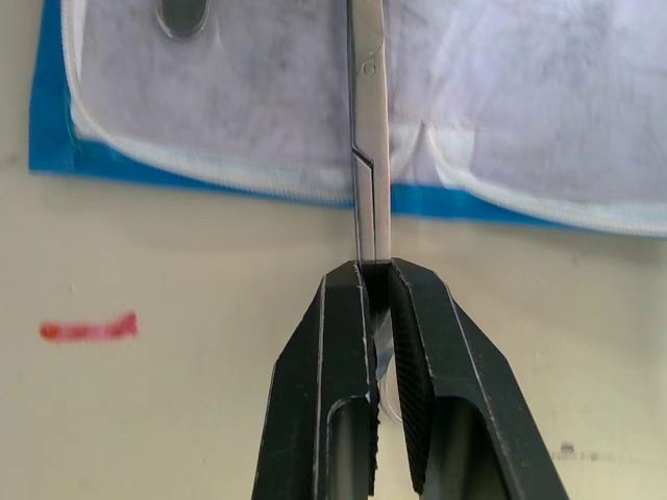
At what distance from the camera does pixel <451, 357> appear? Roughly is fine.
Roughly 0.06m from the viewpoint.
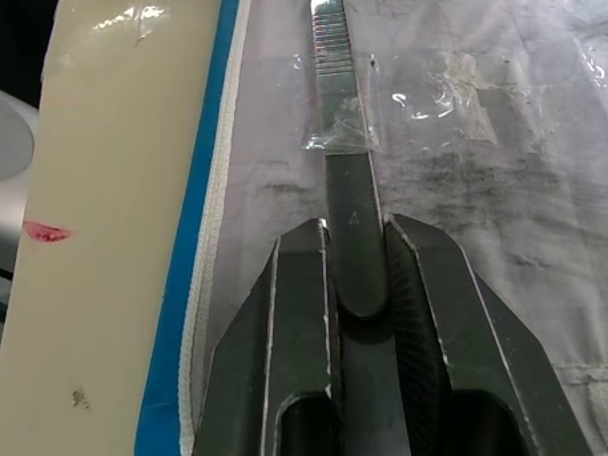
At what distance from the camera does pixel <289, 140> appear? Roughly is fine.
Roughly 0.12m from the viewpoint.
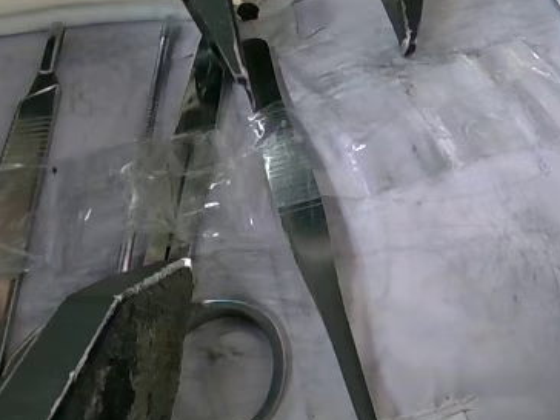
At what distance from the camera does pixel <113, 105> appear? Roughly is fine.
Roughly 0.14m from the viewpoint.
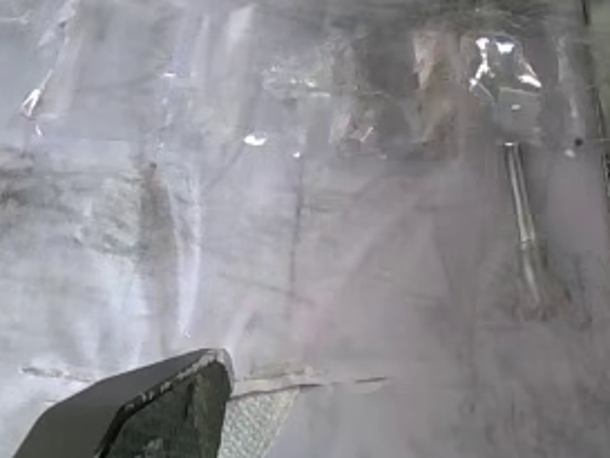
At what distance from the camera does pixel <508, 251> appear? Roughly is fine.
Roughly 0.11m from the viewpoint.
